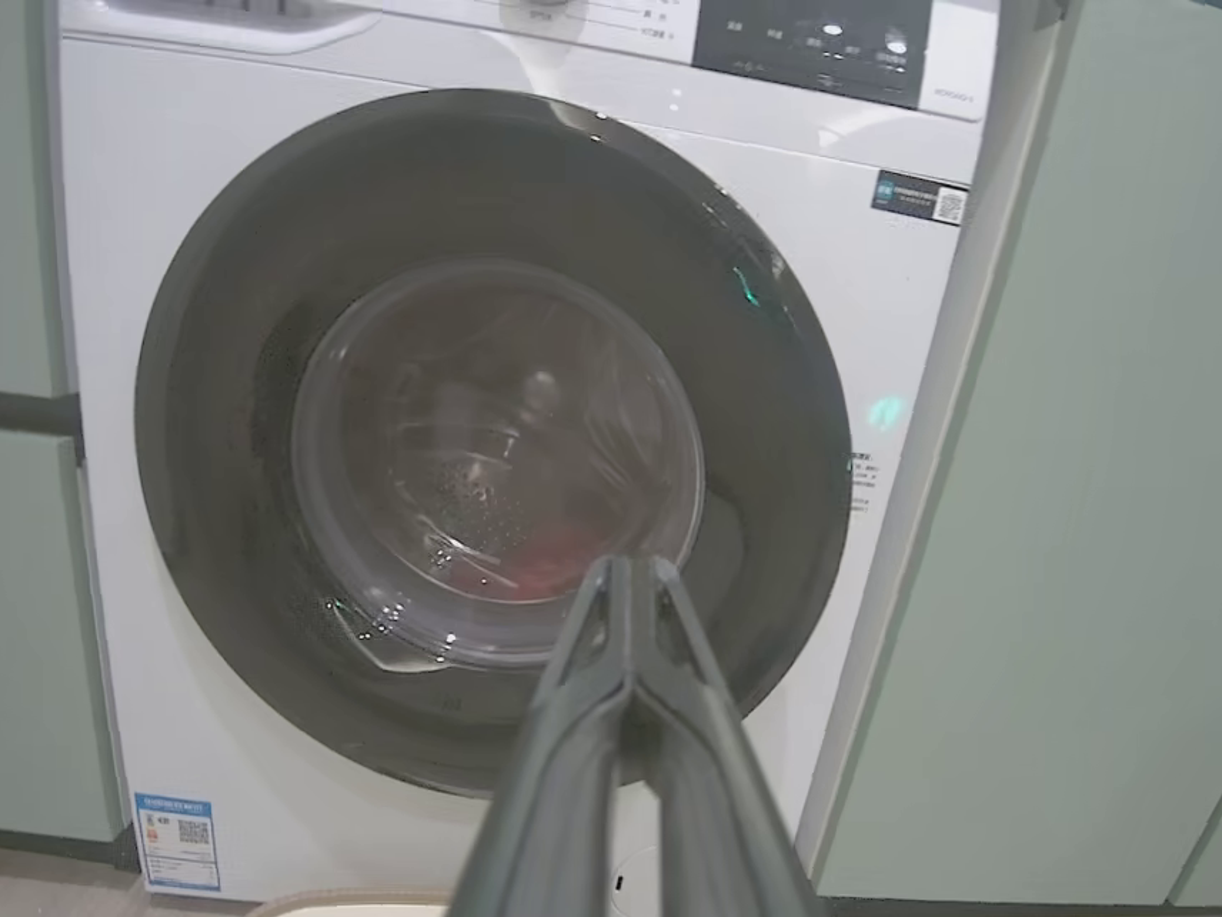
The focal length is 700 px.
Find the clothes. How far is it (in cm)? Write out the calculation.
Location: (556, 552)
Opposite edges: (517, 601), (579, 526)
Size in the image = √((579 - 517)² + (601 - 526)²) = 97 px
Physical size ≈ 8.5 cm
Depth = focal length × physical size / size in the image = 700 × 8.5 / 97 = 61.3 cm
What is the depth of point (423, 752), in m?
0.563
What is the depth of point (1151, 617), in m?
0.616
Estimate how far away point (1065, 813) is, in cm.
68.5
